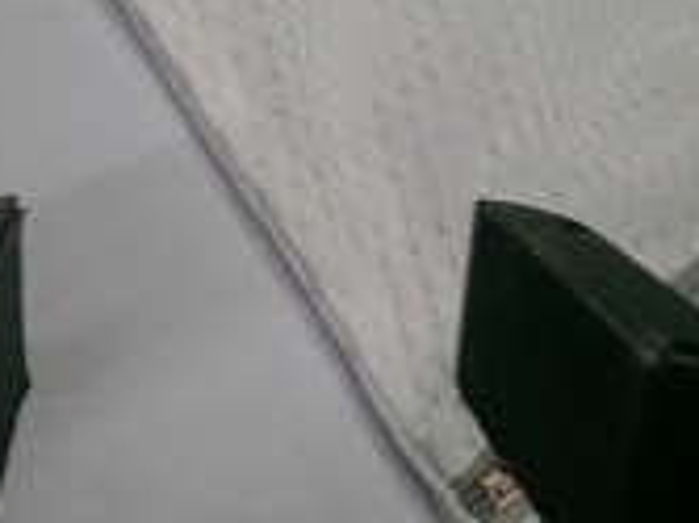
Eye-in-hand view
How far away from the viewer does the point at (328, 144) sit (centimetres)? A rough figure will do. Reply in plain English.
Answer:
In camera coordinates, the point at (328, 144) has a depth of 17 centimetres.
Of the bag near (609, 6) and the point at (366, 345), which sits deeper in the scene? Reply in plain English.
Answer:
Of the pair the bag near (609, 6) and the point at (366, 345), the one farther out is the bag near (609, 6).
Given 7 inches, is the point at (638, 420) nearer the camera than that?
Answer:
yep
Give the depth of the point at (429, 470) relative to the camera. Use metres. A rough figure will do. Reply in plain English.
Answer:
The distance from the camera to the point at (429, 470) is 0.16 metres.
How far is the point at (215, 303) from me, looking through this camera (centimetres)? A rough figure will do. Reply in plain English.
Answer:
Seen from the camera, the point at (215, 303) lies at a depth of 15 centimetres.
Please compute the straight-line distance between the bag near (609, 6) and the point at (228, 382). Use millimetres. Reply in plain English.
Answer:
Taking depth into account, the bag near (609, 6) and the point at (228, 382) are 132 millimetres apart.
